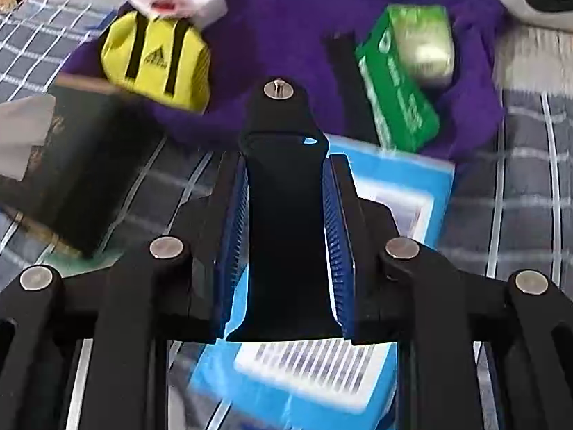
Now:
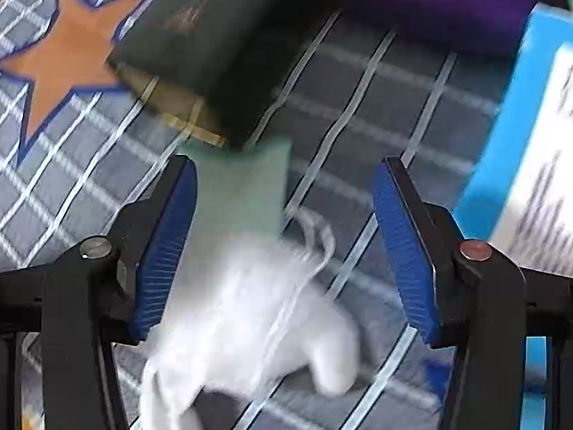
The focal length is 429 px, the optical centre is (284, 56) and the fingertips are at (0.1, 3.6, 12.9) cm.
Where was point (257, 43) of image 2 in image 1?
[97, 171]
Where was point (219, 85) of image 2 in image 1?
[60, 214]
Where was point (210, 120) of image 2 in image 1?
[64, 238]
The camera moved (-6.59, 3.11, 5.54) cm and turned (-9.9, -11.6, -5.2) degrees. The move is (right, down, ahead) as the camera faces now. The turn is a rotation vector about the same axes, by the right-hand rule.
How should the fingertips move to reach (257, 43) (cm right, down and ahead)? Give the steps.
Same point in image 1: (97, 171)
Lens distortion: too large to triangulate
Depth by eye ≈ 23.1 cm
Right of the camera = (x − centre x) × depth / focal length = (257 − 284) × 23.1 / 429 = -1.5 cm
Down from the camera = (y − centre y) × depth / focal length = (43 − 56) × 23.1 / 429 = -0.7 cm
Offset = (right, down, depth) − fingertips = (-1.5, -0.7, 23.1) − (0.1, 3.6, 12.9) = (-1.6, -4.3, 10.2) cm
Between the fingers? no
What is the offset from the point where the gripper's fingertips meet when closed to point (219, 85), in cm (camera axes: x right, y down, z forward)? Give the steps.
Same point in image 1: (60, 214)
Lens distortion: too large to triangulate
Depth by eye ≈ 21.0 cm
Right of the camera = (x − centre x) × depth / focal length = (219 − 284) × 21.0 / 429 = -3.2 cm
Down from the camera = (y − centre y) × depth / focal length = (85 − 56) × 21.0 / 429 = 1.4 cm
Offset = (right, down, depth) − fingertips = (-3.2, 1.4, 21.0) − (0.1, 3.6, 12.9) = (-3.3, -2.2, 8.1) cm
Between the fingers? no
